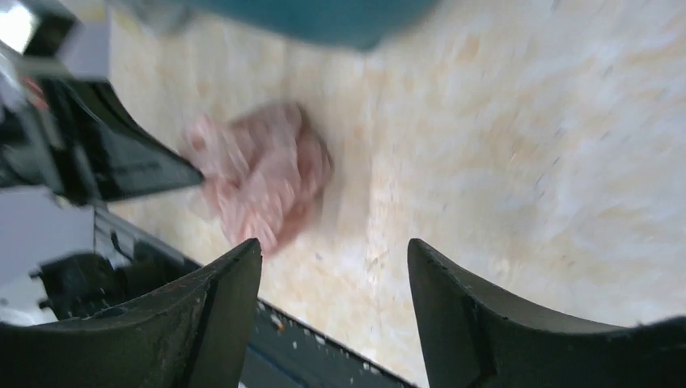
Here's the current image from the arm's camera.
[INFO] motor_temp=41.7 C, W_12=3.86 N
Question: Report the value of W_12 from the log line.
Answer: W_12 is 3.86 N.

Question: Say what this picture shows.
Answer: A blurry view from a gripper camera shows a crumpled pinkish item on a pale, speckled surface, with dark objects around it.

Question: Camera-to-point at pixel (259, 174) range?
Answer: 11.5 inches.

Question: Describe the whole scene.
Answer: Two dark gripper fingers reach in from the bottom edge over a pale beige, speckled surface. A crumpled pinkish item lies left of centre, touching the tip of a dark pointed object that comes in from the left. Part of a dark teal object shows at the top, and the right side of the surface is mostly clear.

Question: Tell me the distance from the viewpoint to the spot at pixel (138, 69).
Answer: 22.8 inches.

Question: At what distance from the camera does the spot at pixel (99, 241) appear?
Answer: 28.5 inches.

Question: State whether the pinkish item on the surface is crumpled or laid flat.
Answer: Crumpled

